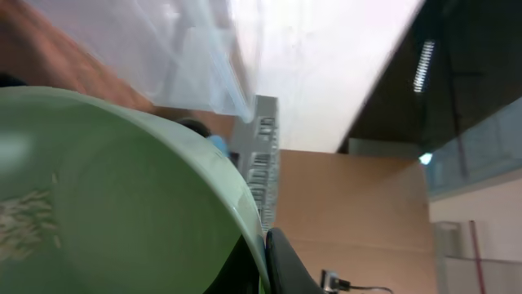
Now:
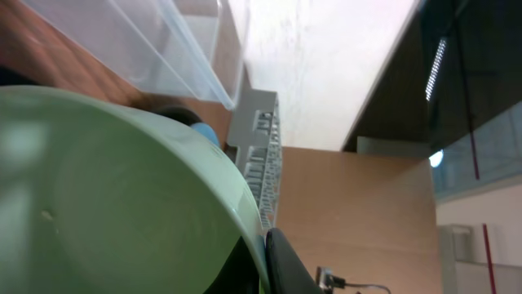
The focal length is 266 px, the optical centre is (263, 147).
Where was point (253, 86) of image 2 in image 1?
[251, 91]
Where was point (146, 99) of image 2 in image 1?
[158, 112]
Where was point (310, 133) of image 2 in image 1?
[306, 135]
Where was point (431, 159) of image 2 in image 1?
[421, 159]
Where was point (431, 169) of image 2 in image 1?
[423, 168]
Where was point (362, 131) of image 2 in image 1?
[356, 133]
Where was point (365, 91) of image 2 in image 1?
[362, 95]
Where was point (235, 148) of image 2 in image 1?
[237, 154]
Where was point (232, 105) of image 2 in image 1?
[249, 118]
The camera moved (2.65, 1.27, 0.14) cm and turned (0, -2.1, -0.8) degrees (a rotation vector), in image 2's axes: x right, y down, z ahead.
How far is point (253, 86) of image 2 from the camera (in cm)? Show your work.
Match in image 1: (251, 91)
Lens distortion: small
Without the rotation = (251, 91) rotated by (0, 2.1, 0.8) degrees = (262, 91)
Shift in x = 262 - 253 = 9 px, too small to triangulate
Depth by eye: about 81.3 cm
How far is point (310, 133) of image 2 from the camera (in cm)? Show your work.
Match in image 1: (306, 135)
Lens distortion: small
Without the rotation = (306, 135) rotated by (0, 2.1, 0.8) degrees = (316, 136)
Shift in x = 316 - 310 = 6 px, too small to triangulate
Depth by eye: about 112.1 cm
